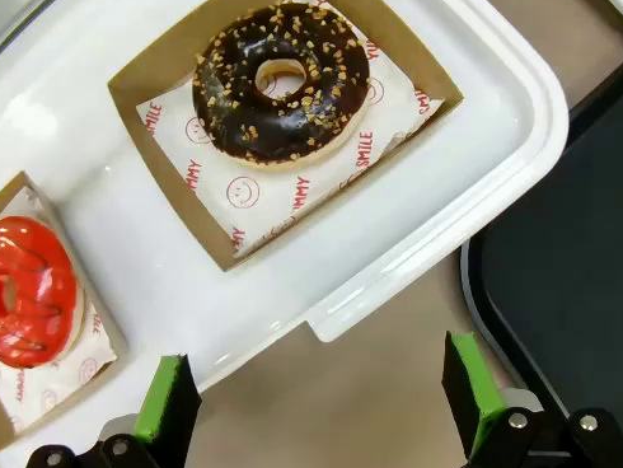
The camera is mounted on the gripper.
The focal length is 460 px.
Prompt: teleop here, will the donut at column 304, row 40 fit between the pads at 4 cm open? Answer yes or no.
Response: no

Prompt: I'd like to know which is nearer the camera: the tray at column 18, row 112 or the donut at column 304, row 40.
Response: The nearer one is the donut.

